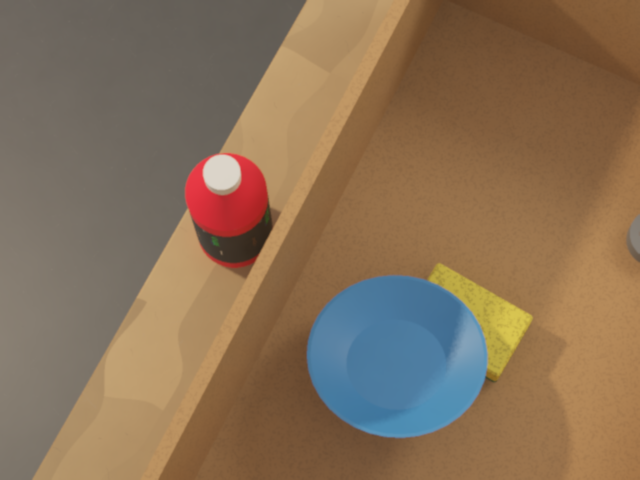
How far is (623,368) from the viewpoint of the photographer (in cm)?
139.0

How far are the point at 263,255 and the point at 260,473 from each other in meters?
0.22

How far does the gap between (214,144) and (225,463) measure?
982 mm

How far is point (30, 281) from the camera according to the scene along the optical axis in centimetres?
223.7

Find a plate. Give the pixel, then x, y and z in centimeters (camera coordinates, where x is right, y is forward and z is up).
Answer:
(397, 356), at (6.7, 135.3, -10.0)

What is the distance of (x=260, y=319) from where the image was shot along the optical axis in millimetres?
1320

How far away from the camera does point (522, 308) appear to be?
4.617 feet

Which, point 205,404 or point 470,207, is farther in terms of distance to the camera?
point 470,207

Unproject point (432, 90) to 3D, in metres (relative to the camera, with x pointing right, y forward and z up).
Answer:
(0.105, 1.470, 0.139)

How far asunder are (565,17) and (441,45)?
127mm

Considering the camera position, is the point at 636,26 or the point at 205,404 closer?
the point at 205,404

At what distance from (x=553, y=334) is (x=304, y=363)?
0.22 meters

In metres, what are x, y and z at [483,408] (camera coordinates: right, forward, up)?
(0.143, 1.382, -0.148)

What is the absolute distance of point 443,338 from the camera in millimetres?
1359

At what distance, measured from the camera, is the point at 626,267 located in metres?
1.42

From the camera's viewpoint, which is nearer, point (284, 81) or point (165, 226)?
point (284, 81)

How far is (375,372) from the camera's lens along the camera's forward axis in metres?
1.34

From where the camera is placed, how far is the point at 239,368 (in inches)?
52.37
